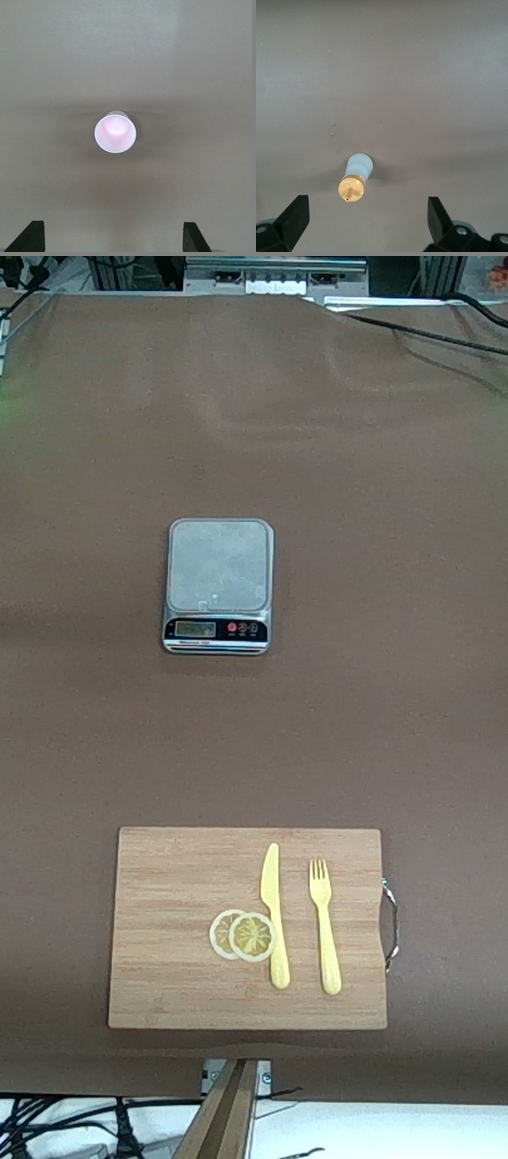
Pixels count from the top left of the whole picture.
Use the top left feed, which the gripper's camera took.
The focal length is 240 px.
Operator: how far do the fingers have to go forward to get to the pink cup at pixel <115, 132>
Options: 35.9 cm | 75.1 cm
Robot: 35.9 cm
